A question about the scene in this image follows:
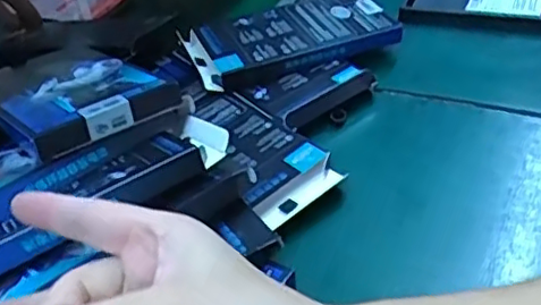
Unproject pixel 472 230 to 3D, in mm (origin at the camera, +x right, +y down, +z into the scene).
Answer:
(130, 50, 444)

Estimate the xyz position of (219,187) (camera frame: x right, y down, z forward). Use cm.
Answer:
(-3.1, 2.1, 42.5)

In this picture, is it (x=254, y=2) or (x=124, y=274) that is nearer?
(x=124, y=274)

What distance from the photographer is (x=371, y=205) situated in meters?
0.48

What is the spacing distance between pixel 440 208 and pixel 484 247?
4.5 centimetres

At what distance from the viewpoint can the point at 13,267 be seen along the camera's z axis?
0.38m

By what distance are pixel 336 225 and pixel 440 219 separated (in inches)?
2.76

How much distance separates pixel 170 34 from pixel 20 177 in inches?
11.24

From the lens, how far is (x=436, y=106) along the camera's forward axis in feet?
1.82

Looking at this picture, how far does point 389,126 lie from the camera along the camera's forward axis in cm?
53.9

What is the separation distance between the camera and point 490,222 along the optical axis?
17.48 inches

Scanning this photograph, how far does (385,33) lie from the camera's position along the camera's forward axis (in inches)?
23.87

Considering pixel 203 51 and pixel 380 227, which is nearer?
pixel 380 227

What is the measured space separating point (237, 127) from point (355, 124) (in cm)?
9.4

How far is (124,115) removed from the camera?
424mm

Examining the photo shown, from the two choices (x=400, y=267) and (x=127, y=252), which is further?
(x=400, y=267)

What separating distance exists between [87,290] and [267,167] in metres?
0.23

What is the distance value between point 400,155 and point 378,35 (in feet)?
0.47

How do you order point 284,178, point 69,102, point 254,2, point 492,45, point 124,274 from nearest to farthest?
point 124,274 → point 69,102 → point 284,178 → point 492,45 → point 254,2

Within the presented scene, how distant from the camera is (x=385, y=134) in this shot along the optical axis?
53.0 cm

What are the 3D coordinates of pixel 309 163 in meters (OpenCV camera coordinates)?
(0.028, 0.008, 0.494)

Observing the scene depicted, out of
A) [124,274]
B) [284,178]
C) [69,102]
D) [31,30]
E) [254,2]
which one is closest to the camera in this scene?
[124,274]

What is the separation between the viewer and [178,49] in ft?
2.11
